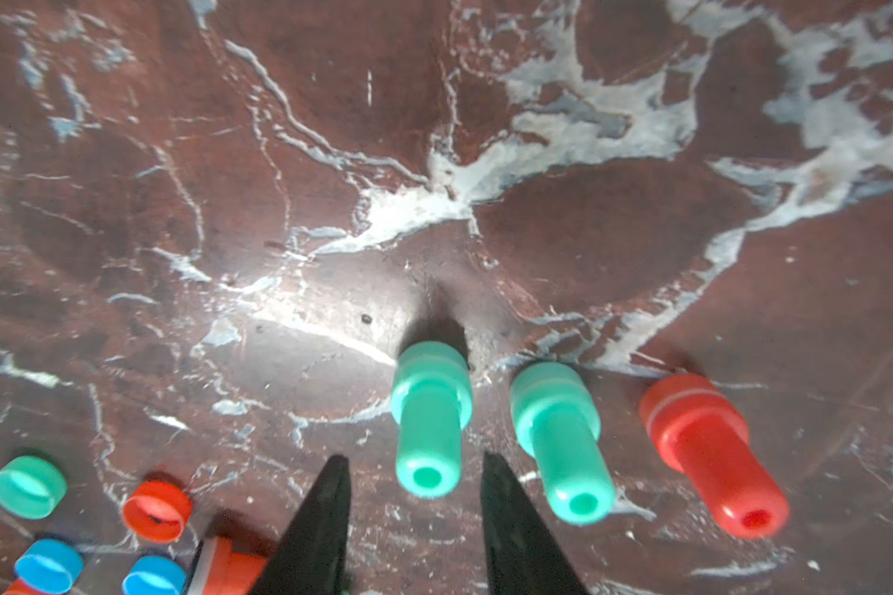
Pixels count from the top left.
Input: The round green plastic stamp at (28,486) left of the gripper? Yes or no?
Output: yes
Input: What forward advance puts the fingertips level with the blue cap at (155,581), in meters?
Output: The forward offset of the blue cap at (155,581) from the gripper's fingertips along the gripper's axis is 0.04 metres.
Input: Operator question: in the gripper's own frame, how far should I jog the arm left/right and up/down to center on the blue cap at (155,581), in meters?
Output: The alignment correction needed for the blue cap at (155,581) in the end effector's frame is 0.12 metres to the left and 0.13 metres down.
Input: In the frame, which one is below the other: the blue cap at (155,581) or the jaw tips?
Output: In the frame, the blue cap at (155,581) is below the jaw tips.
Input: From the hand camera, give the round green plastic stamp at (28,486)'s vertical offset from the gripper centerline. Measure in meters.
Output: To line the gripper up with the round green plastic stamp at (28,486) in its own frame, it must move 0.07 metres down.
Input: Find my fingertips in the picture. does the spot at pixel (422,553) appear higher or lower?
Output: The spot at pixel (422,553) is lower in the picture.
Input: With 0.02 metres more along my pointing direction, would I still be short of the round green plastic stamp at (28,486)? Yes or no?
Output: yes
